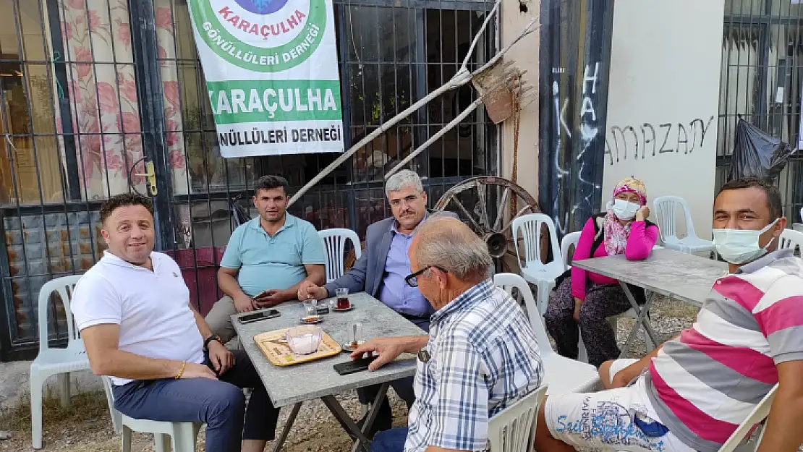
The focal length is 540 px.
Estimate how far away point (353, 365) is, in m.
1.759
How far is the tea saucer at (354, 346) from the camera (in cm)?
191.5
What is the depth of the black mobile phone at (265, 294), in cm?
279.3
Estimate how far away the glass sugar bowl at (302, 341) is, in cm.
189.7
